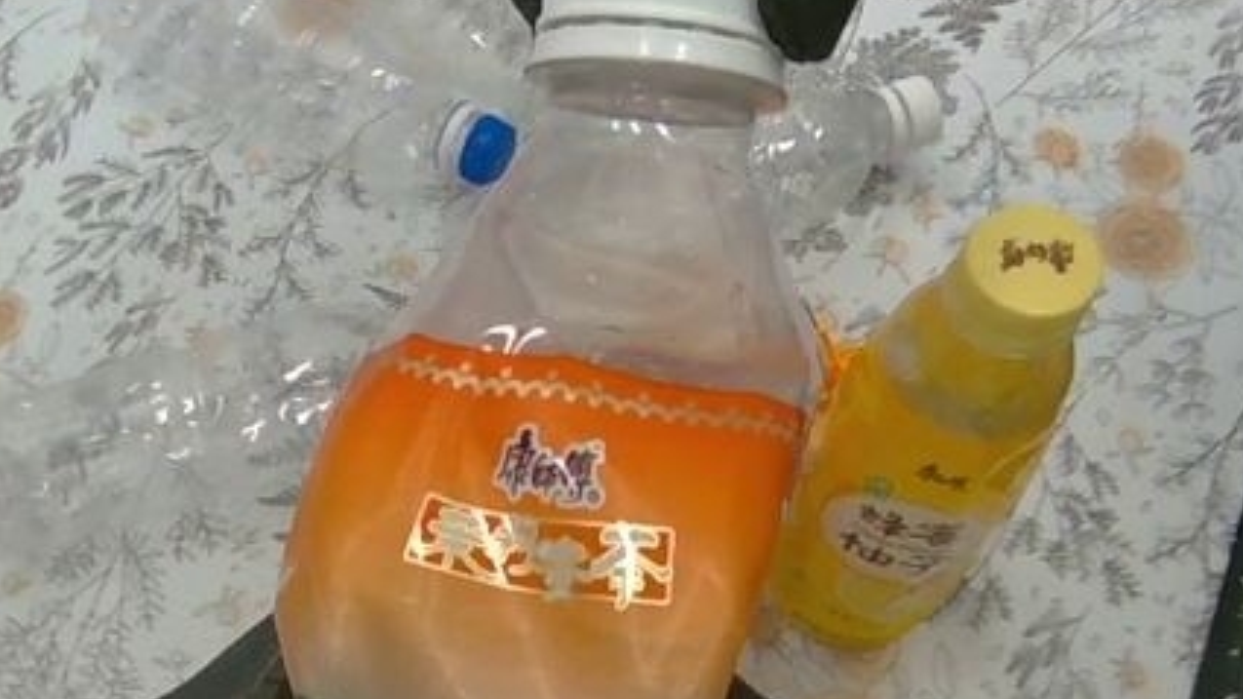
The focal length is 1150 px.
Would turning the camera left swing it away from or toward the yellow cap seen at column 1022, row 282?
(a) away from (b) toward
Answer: a
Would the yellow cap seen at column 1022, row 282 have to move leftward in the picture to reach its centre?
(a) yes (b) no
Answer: a
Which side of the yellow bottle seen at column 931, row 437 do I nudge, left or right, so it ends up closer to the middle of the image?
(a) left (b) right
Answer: b
